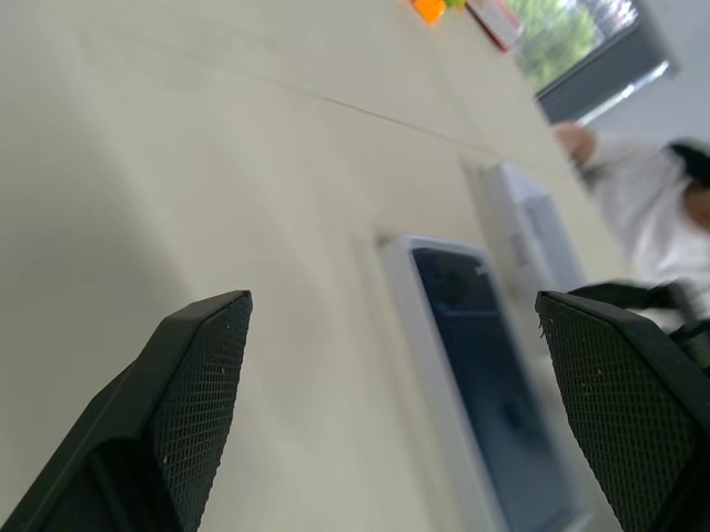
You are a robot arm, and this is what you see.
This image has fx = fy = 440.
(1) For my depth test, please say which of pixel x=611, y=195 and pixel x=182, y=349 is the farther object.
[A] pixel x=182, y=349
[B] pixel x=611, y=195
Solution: B
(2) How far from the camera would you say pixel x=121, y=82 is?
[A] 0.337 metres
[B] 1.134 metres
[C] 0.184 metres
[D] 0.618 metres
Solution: C
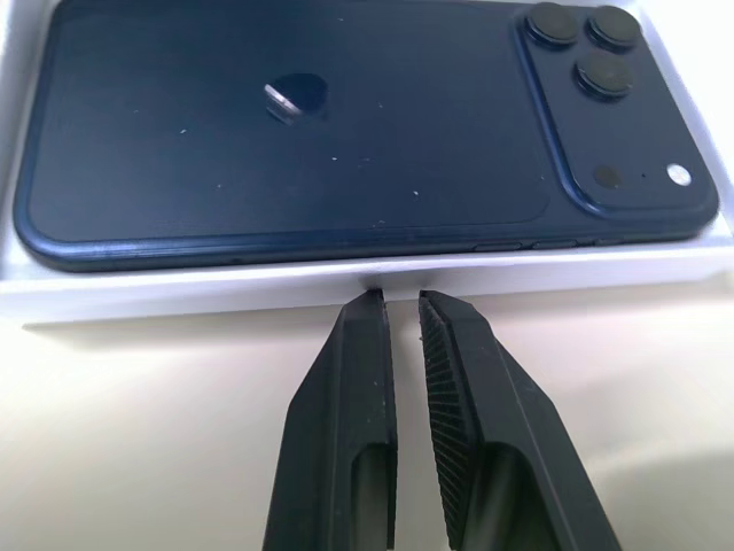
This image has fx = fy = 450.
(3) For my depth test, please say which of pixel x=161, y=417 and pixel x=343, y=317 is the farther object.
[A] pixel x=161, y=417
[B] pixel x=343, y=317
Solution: A
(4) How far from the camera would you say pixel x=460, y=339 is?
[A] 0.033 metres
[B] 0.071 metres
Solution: B
